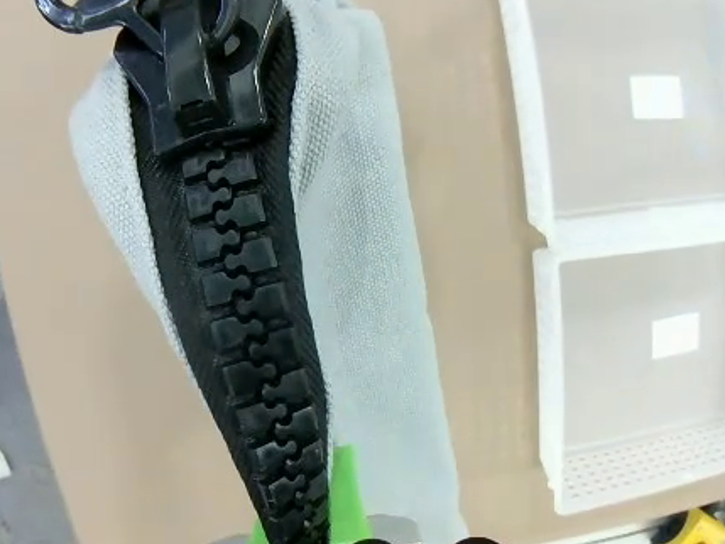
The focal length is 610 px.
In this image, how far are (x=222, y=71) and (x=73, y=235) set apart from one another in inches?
16.05

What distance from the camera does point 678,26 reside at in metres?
0.45

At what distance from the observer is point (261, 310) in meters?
0.10

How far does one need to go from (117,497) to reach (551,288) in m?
0.42

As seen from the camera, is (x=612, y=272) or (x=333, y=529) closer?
(x=333, y=529)

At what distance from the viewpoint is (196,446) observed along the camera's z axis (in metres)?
0.50

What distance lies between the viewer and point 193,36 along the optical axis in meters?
0.10

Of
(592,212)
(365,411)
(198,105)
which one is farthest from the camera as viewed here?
(592,212)

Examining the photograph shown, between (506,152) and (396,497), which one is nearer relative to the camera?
(396,497)

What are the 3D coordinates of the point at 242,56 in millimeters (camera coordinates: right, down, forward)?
(-21, -39, 105)

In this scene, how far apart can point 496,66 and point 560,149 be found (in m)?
0.08

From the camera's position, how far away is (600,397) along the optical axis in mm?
514

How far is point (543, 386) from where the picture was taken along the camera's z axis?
1.623 feet

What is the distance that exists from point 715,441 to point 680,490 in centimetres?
8.1

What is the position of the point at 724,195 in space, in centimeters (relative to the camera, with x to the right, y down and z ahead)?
(32.4, -7.3, 48.2)

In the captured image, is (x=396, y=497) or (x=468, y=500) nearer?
(x=396, y=497)

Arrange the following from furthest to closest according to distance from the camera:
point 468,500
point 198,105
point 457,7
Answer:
point 468,500
point 457,7
point 198,105

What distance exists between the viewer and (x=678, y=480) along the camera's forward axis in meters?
0.46

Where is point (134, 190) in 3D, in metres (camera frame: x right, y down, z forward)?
(-0.042, -0.016, 0.107)

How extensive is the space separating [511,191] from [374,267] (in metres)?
0.33

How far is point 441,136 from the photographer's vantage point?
461 millimetres

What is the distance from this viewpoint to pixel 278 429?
0.358ft

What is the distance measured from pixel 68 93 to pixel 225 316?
41.3cm
